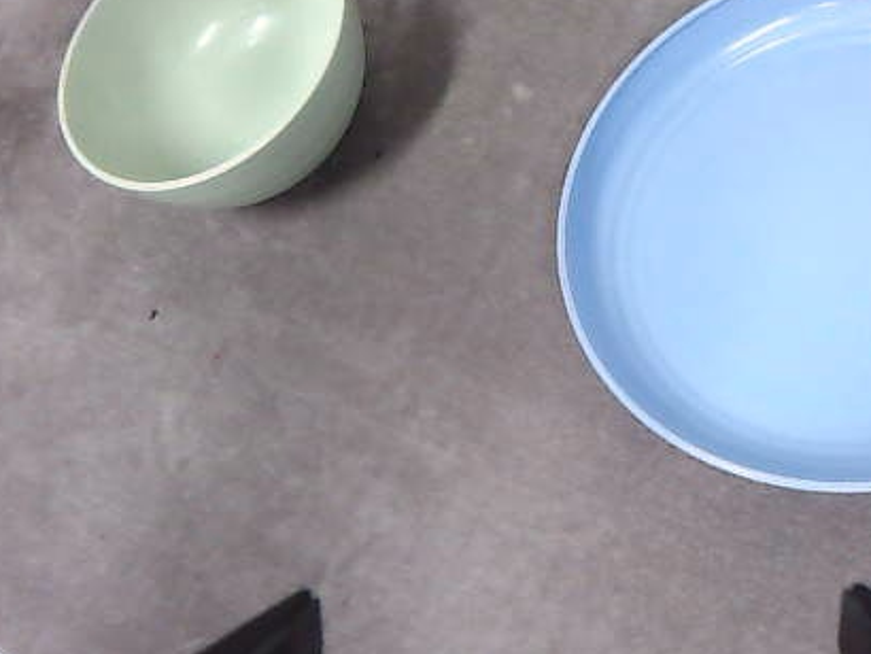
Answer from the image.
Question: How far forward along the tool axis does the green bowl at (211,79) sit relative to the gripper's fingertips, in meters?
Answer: About 0.349 meters

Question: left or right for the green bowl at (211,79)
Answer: Left

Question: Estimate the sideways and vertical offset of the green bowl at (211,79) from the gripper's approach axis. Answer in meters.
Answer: 0.165 meters to the left; 0.046 meters up

